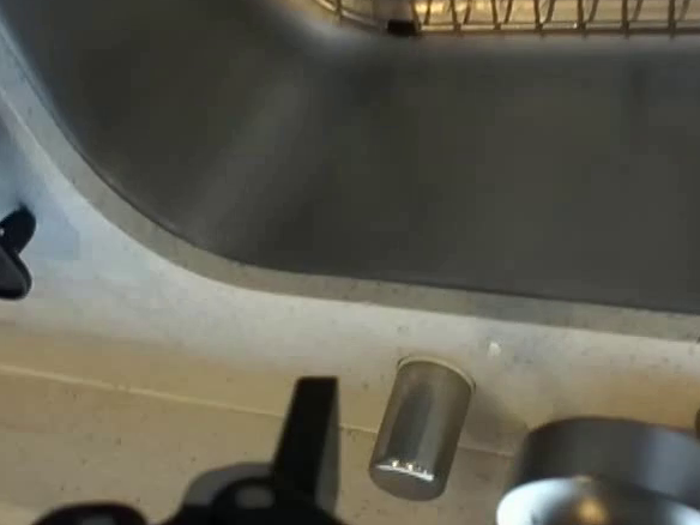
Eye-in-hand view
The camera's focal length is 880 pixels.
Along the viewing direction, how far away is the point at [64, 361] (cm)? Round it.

Roughly 64 cm

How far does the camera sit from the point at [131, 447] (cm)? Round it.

Roughly 60 cm

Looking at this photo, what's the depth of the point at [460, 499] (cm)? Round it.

Roughly 51 cm

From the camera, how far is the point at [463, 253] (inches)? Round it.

Roughly 18 in

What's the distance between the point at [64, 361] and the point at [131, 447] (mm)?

Roughly 90 mm

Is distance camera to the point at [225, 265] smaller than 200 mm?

No

